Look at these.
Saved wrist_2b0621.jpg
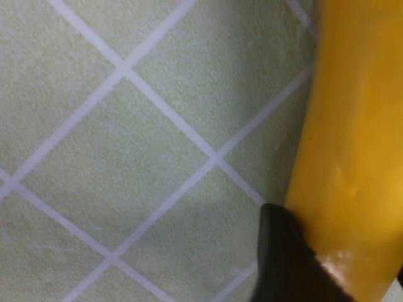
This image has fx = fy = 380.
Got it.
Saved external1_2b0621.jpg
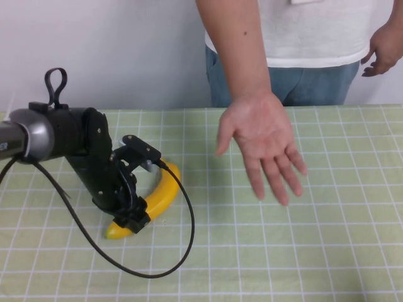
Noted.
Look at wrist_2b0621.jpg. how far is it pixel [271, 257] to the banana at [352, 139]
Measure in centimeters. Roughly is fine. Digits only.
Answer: 3
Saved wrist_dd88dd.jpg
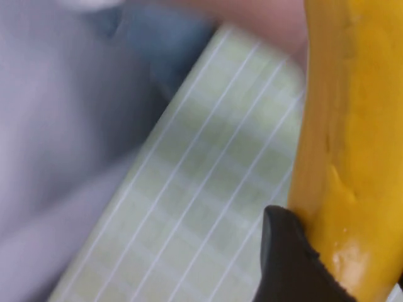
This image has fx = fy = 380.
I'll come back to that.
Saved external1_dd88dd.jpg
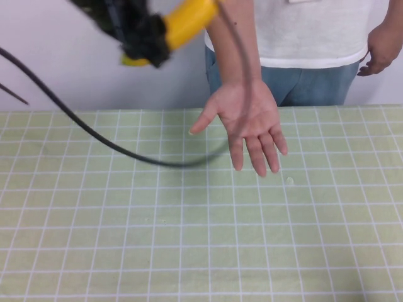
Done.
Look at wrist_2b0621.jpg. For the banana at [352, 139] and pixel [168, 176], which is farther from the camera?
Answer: pixel [168, 176]
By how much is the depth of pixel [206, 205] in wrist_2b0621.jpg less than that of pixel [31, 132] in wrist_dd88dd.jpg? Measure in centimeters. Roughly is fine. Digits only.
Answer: 42
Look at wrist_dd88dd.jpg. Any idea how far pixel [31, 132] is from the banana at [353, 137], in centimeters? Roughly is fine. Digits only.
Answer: 53
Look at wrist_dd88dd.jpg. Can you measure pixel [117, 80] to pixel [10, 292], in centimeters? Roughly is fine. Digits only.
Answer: 35
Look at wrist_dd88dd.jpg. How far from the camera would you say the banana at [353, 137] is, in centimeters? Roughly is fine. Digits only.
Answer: 9
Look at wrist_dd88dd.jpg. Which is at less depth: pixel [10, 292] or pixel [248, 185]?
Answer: pixel [248, 185]
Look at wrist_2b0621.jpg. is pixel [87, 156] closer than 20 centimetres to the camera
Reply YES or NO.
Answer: YES
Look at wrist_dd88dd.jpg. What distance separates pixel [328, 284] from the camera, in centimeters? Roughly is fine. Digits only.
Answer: 7
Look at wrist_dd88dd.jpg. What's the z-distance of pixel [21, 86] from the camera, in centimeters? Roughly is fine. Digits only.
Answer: 54
